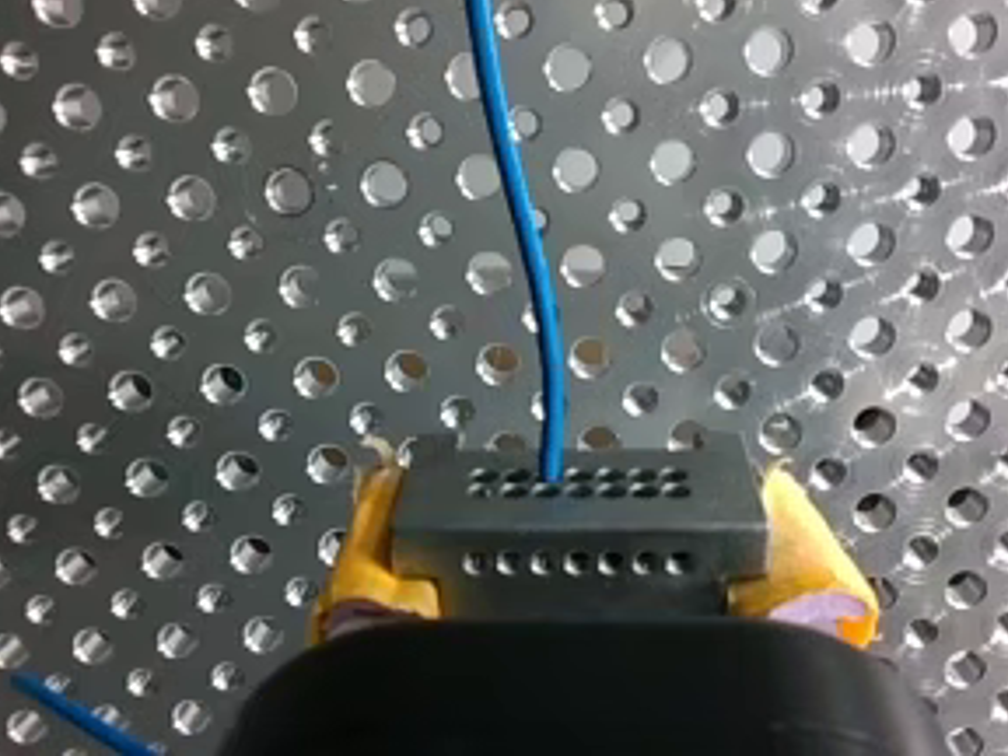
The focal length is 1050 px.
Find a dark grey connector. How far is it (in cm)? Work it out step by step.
Location: (579, 495)
Opposite edges: (393, 526), (764, 526)
Apparent span = 764 - 393 = 371 px
Actual span ≈ 4.1 cm
Distance from the camera = focal length · actual span / apparent span = 1050 · 4.1 / 371 = 11.6 cm
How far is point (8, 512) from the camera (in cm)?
23.7
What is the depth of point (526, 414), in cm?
23.1
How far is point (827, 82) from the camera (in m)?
0.212
